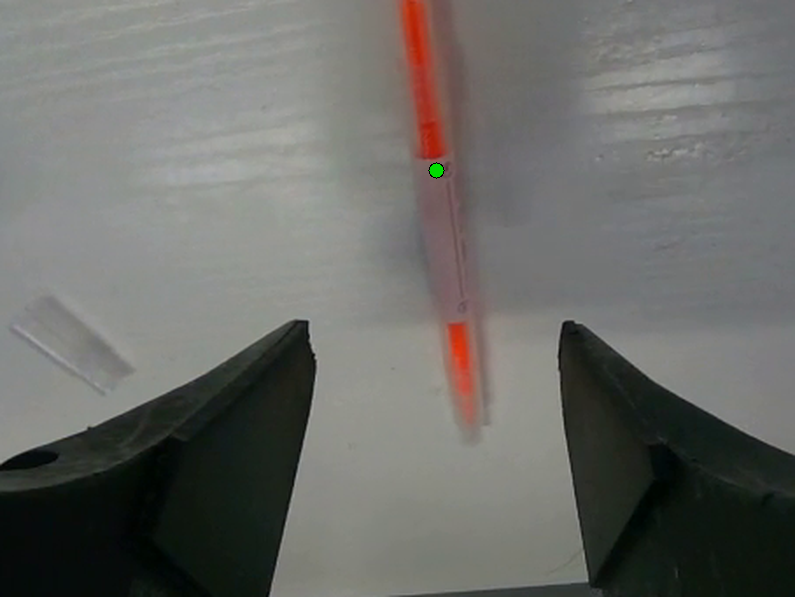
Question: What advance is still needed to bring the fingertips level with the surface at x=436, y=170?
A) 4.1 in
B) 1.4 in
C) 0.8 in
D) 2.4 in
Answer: B) 1.4 in

